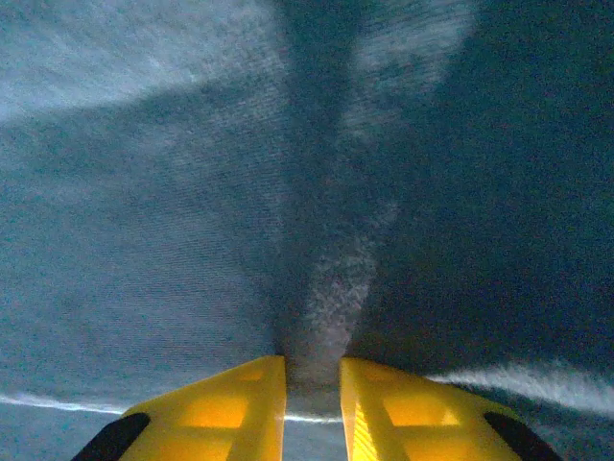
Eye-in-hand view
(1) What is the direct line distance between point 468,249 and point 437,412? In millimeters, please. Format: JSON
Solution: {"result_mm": 30}
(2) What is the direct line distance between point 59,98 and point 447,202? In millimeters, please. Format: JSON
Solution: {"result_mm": 78}
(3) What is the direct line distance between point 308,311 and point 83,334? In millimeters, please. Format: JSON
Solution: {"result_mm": 84}
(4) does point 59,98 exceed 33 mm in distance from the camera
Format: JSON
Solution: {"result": true}
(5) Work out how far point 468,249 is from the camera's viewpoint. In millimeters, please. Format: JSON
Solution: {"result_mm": 67}
